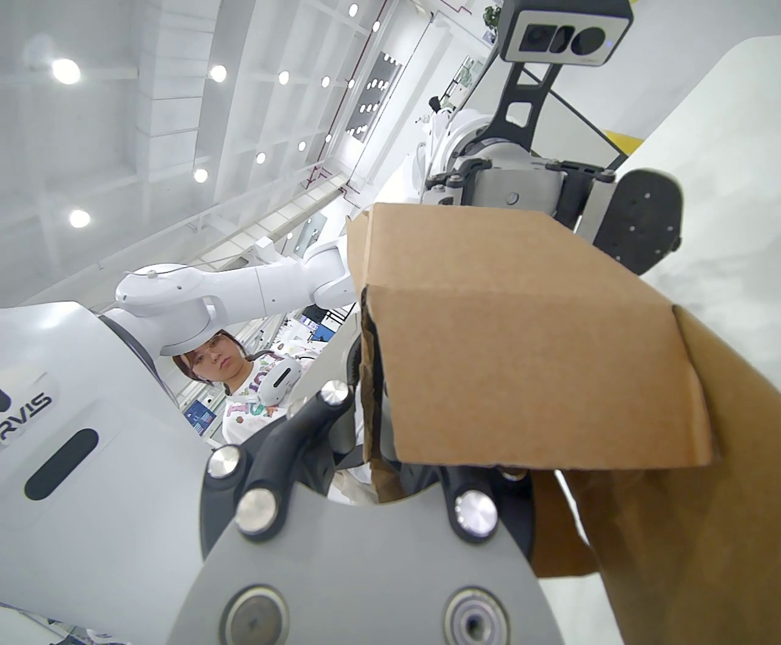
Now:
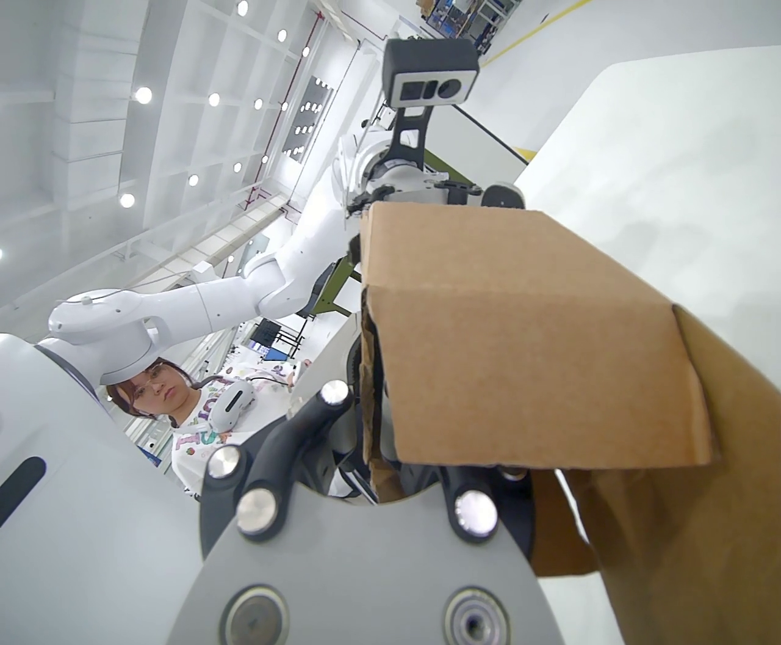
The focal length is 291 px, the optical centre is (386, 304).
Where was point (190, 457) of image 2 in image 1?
[239, 425]
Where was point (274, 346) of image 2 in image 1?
[324, 323]
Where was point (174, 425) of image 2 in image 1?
[228, 392]
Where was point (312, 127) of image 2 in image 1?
[377, 106]
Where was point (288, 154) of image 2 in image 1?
[351, 133]
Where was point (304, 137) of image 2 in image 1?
[368, 116]
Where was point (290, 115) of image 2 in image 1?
[356, 93]
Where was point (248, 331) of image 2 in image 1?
[300, 309]
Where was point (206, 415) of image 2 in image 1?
[256, 387]
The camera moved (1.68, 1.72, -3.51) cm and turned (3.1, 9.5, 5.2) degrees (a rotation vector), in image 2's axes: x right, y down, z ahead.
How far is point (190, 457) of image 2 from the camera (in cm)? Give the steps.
Same point in image 1: (239, 425)
Lens distortion: too large to triangulate
Estimated depth ~ 74.7 cm
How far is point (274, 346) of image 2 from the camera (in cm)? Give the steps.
Same point in image 1: (324, 323)
Lens distortion: small
With the camera's turn undone = (324, 323) rotated by (-3.1, -9.5, -5.2) degrees = (274, 348)
Shift in y = 348 - 346 = 2 px, too small to triangulate
Estimated depth ~ 482.7 cm
